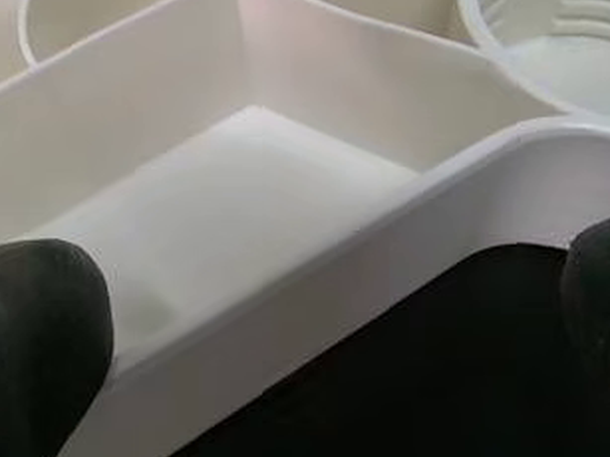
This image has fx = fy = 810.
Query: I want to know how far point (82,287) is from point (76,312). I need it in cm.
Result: 0.4 centimeters
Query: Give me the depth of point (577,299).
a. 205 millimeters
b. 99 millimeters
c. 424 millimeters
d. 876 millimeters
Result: b
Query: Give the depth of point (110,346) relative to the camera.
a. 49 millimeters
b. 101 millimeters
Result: b
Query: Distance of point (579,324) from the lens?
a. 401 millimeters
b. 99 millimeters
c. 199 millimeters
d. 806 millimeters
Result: b
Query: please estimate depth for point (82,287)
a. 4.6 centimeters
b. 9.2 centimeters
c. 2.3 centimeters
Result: b
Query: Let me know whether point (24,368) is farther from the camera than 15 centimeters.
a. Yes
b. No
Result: b
